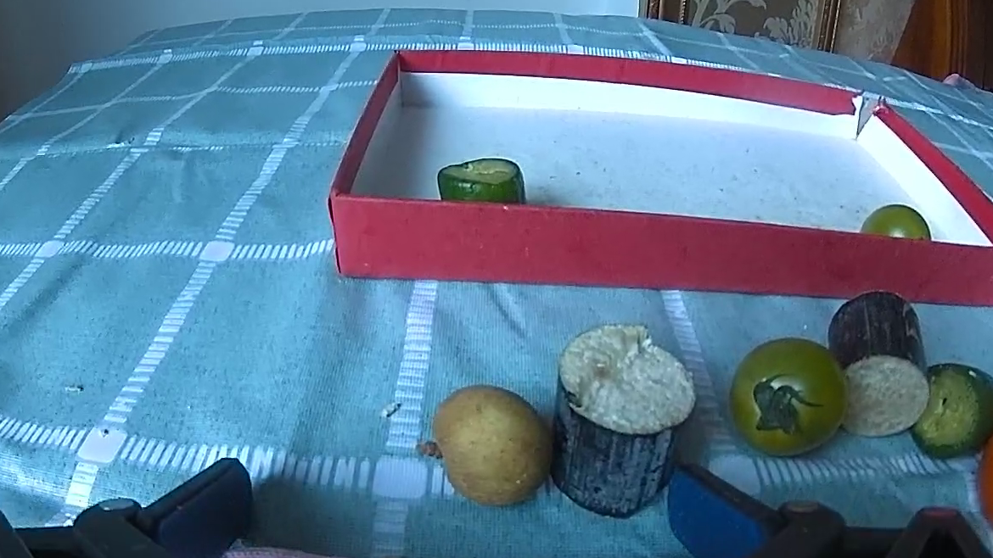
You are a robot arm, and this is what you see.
1. If the yellow-brown round fruit seen at (492, 456) were put where the small green tomato seen at (896, 224) is and the small green tomato seen at (896, 224) where the yellow-brown round fruit seen at (492, 456) is, would the small green tomato seen at (896, 224) be moving toward the camera?
Yes.
2. If you slide a sheet of paper up over the printed photo from its bottom edge, which of the yellow-brown round fruit seen at (492, 456) or the small green tomato seen at (896, 224) gets hidden first?
The yellow-brown round fruit.
3. The gripper is over the yellow-brown round fruit seen at (492, 456) and must go to the small green tomato seen at (896, 224). Which way across the image should it move, left or right?
Right.
4. In a right-to-left scan of the image, is the small green tomato seen at (896, 224) met before or after the midpoint?
Before.
5. Measuring distance in pixels from the image's bottom edge, which of the yellow-brown round fruit seen at (492, 456) or the small green tomato seen at (896, 224) is farther?
The small green tomato.
6. Suppose you stand behind the camera facing the same way. Which shoulder, right or left, is the red box seen at (674, 265) closer to?
Right.
